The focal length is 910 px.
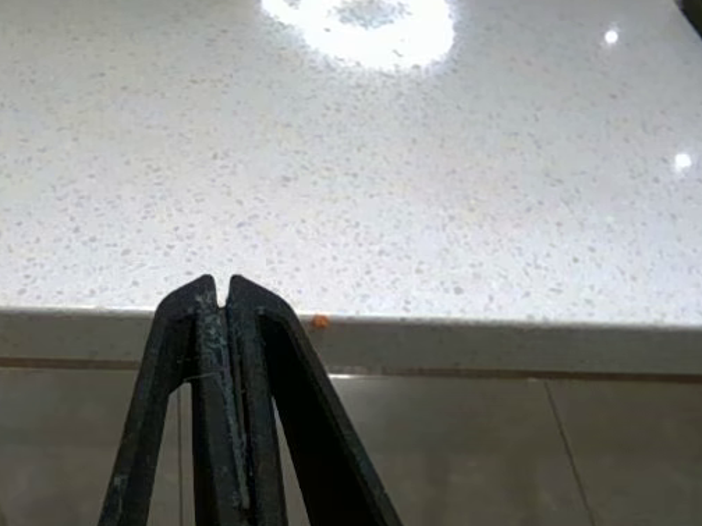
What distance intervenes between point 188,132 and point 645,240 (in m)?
0.250

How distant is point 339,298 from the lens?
449 mm

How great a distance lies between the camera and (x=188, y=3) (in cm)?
61.3

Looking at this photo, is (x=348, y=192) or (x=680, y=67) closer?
(x=348, y=192)

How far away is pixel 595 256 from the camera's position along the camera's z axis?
0.509 meters

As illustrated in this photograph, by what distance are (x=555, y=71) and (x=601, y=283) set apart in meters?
0.185

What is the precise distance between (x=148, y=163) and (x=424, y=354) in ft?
0.583

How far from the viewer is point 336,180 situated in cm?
51.2

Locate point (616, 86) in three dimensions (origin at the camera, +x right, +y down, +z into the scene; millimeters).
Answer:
(156, -106, 625)

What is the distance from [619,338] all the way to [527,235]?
2.76 inches

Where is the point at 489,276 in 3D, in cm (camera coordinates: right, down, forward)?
(6.5, 0.8, 48.1)

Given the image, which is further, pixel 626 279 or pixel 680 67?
pixel 680 67

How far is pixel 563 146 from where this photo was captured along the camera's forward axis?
57.2 centimetres

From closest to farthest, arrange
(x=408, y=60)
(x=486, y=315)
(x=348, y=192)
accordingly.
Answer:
(x=486, y=315) < (x=348, y=192) < (x=408, y=60)

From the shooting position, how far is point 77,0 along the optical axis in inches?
23.39

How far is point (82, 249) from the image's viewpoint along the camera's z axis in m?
0.437

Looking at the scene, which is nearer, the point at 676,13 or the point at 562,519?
the point at 676,13

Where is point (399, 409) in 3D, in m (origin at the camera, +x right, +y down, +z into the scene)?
(0.070, 0.235, 1.490)

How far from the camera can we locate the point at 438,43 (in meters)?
0.628

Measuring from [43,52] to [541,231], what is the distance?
1.011ft

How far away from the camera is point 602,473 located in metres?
1.488

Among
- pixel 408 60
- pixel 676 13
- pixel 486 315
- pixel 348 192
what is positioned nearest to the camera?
pixel 486 315

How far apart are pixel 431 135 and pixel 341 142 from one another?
5.4cm
